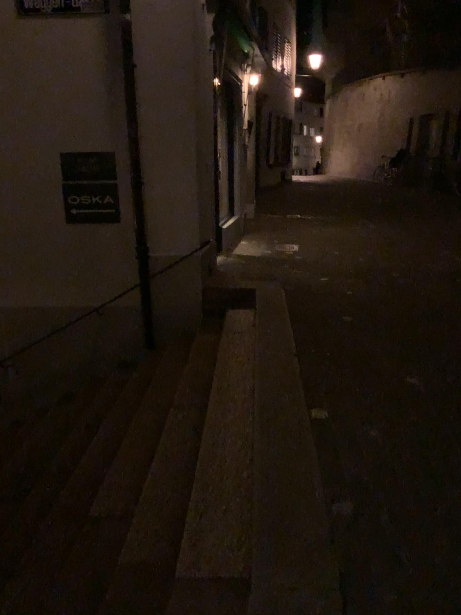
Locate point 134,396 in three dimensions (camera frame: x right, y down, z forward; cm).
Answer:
(-82, 82, 436)

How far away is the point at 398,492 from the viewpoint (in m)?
2.11

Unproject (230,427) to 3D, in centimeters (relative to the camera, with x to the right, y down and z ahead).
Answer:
(1, 74, 295)

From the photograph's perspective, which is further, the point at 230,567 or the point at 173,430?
the point at 173,430

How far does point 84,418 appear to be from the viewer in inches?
181

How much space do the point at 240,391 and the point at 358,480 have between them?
1.28 m

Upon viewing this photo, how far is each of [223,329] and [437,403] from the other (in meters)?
2.39

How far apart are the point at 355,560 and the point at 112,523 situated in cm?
142

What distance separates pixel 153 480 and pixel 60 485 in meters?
1.07

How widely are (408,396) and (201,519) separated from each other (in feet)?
4.74

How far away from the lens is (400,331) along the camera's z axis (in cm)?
405

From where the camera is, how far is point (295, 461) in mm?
2295

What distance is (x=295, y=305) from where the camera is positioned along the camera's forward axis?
4695mm

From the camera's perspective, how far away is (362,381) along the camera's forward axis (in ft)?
10.3

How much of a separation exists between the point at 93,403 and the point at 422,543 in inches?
141

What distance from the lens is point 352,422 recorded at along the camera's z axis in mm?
2652

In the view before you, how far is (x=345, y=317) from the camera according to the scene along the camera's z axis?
436cm

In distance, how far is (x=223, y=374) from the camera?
12.4ft

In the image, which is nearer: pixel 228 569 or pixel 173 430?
pixel 228 569

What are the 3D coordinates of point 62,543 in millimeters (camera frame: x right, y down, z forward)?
(-890, 1290, 2703)
